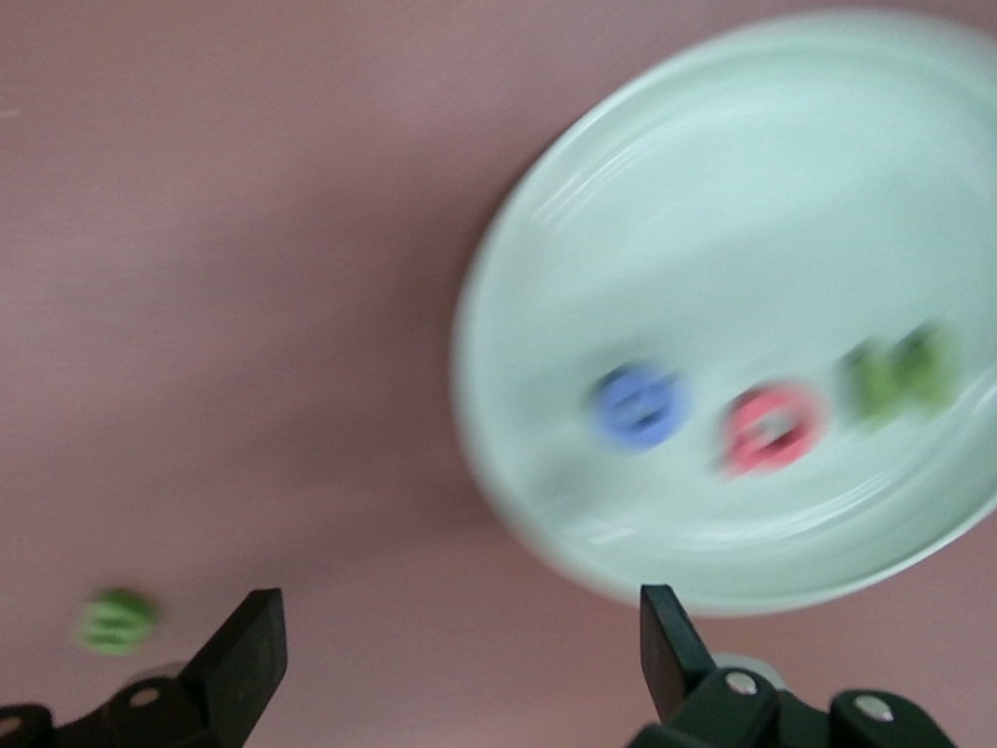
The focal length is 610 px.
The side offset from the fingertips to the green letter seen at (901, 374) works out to 153 mm right.
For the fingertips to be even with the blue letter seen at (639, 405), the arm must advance 60 mm.
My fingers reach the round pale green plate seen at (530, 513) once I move 21 mm right, 5 mm up and 53 mm forward.
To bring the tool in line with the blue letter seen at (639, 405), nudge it right.
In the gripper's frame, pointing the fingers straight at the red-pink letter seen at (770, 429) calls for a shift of 111 mm right and 33 mm up.
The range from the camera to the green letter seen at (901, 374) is 213 mm.
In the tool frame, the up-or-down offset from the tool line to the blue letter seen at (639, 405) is 42 mm up.
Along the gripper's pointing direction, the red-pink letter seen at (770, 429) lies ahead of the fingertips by 62 mm.
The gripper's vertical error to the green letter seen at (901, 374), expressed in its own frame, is 54 mm up.
